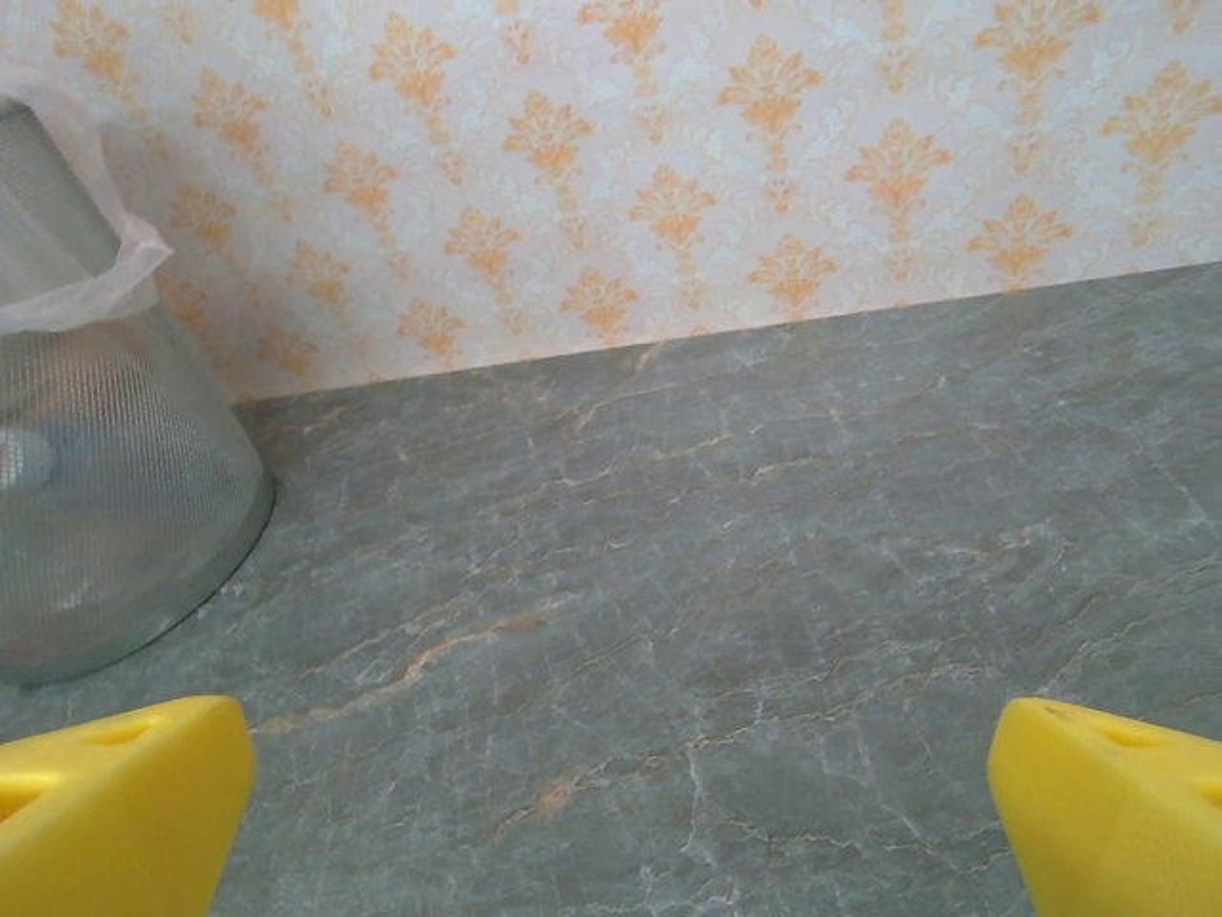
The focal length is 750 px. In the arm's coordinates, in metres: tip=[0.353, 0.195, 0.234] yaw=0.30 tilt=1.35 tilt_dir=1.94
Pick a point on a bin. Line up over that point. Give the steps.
Bin: at (96, 497)
Spot straight below the gripper: below the picture
Offset right in the picture ≈ -0.334 m
Offset up in the picture ≈ 0.252 m
Picture right, in the arm's axes = (cos(yaw), sin(yaw)) = (cos(0.30), sin(0.30)) = (0.955, 0.296)
Picture up, in the arm's axes = (-sin(yaw), cos(yaw)) = (-0.296, 0.955)
Move = offset right × picture right + offset up × picture up = -0.334 × (0.955, 0.296) + 0.252 × (-0.296, 0.955) = (-0.394, 0.142) m
Target = tip + move = (0.353, 0.195) + (-0.394, 0.142) = (-0.041, 0.337) m
Length of the move = √((-0.394)² + 0.142²) = 0.419 m
Lined up to begin with (within 0.02 m)? 0.419 ≥ 0.02, so no
